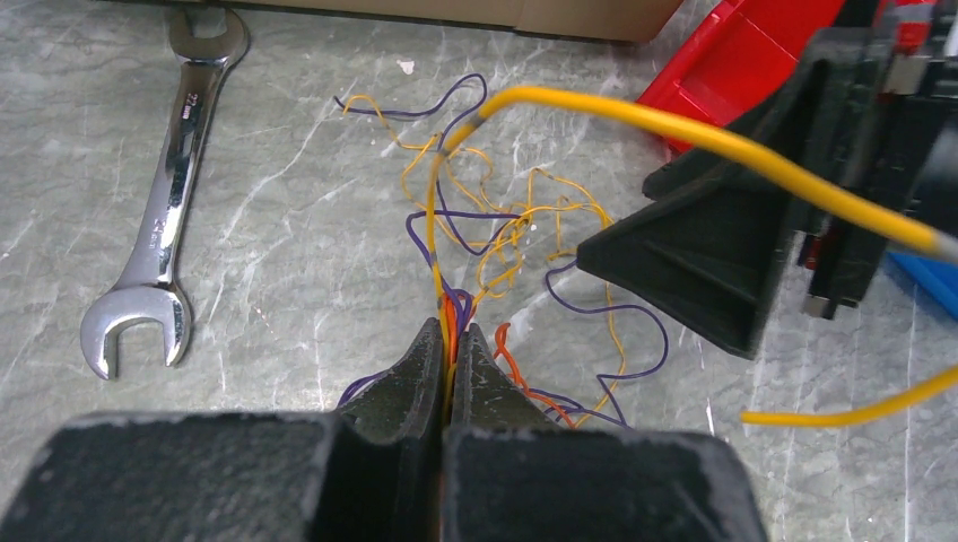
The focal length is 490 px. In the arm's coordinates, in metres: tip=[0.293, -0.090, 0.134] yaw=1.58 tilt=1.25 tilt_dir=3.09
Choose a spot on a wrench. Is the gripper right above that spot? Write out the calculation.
Wrench: at (145, 298)
Spot straight below the gripper: (423, 384)
Error right in the picture ≈ -0.142 m
Error up in the picture ≈ 0.035 m
Picture right, in the arm's axes = (cos(yaw), sin(yaw)) = (cos(1.58), sin(1.58)) = (-0.009, 1.000)
Picture up, in the arm's axes = (-sin(yaw), cos(yaw)) = (-1.000, -0.009)
Move = error right × picture right + error up × picture up = -0.142 × (-0.009, 1.000) + 0.035 × (-1.000, -0.009) = (-0.034, -0.142) m
Target = tip + move = (0.293, -0.090) + (-0.034, -0.142) = (0.259, -0.232) m
Length of the move = √((-0.034)² + (-0.142)²) = 0.146 m
Lined up (within 0.02 m)? 0.146 ≥ 0.02, so no
